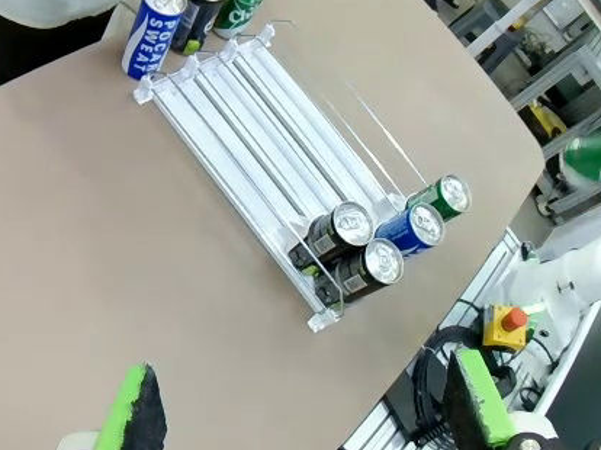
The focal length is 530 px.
Input: Which way, leftward or rightward in the camera's view, must the green can at (449, 195) be slid to knock into the black can at (343, 231)?
Options: rightward | leftward
Output: leftward
Input: The arm nudges the black can at (343, 231) directly toward the green can at (449, 195). In which image direction does the black can at (343, 231) move, right or left?
Options: right | left
Output: right
Input: Swinging the camera to the left, is the blue can at (417, 228) lost from view earlier or later than the middle of the current shot?
Options: later | earlier
Output: earlier
